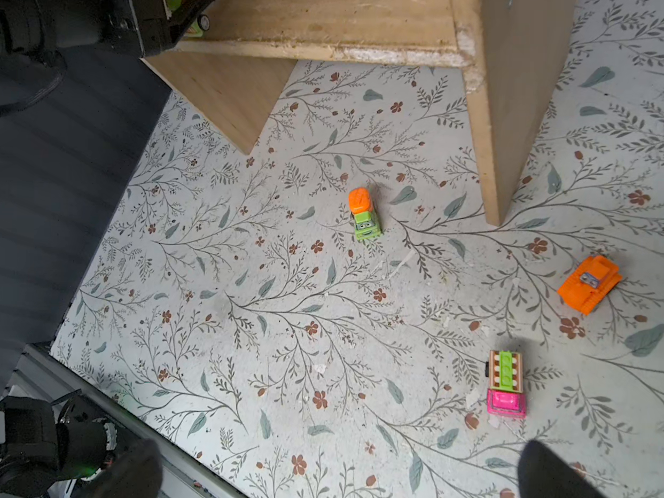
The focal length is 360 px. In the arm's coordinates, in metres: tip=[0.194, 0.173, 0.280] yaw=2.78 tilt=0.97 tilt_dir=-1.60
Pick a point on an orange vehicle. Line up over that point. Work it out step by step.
Orange vehicle: pixel (595, 277)
Going straight down, the gripper lands at: (466, 436)
Offset right in the image ≈ 0.120 m
Offset up in the image ≈ 0.109 m
Image right, in the arm's axes = (cos(yaw), sin(yaw)) = (cos(2.78), sin(2.78)) = (-0.935, 0.354)
Image up, in the arm's axes = (-sin(yaw), cos(yaw)) = (-0.354, -0.935)
Move = offset right × image right + offset up × image up = 0.120 × (-0.935, 0.354) + 0.109 × (-0.354, -0.935) = (-0.151, -0.059) m
Goal = tip + move = (0.194, 0.173) + (-0.151, -0.059) = (0.043, 0.114) m
Distance to move = √((-0.151)² + (-0.059)²) = 0.162 m
Lined up already (within 0.02 m)? 0.162 ≥ 0.02, so no
